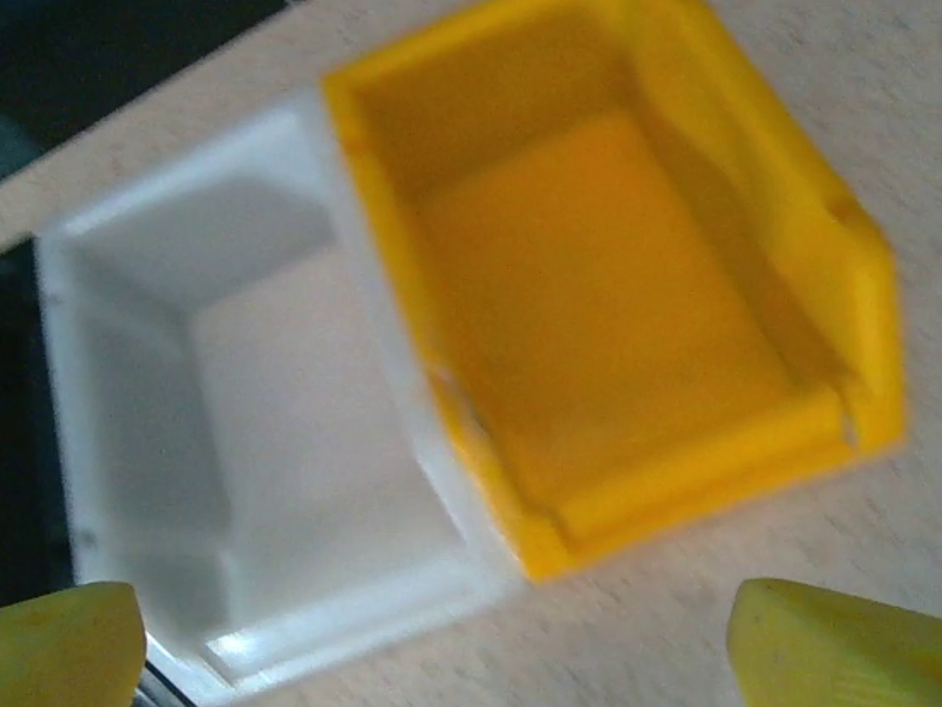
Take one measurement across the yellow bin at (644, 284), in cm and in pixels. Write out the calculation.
True span ≈ 11.9 cm
Edges: (408, 325), (826, 165)
Span in pixels = √((826 - 408)² + (325 - 165)²) = 448 px
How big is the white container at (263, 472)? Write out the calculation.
True span ≈ 18.1 cm
Edges: (135, 184), (334, 661)
Span in pixels = √((334 - 135)² + (661 - 184)²) = 517 px
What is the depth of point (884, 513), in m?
0.21
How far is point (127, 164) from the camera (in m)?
0.36
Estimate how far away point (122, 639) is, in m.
0.09
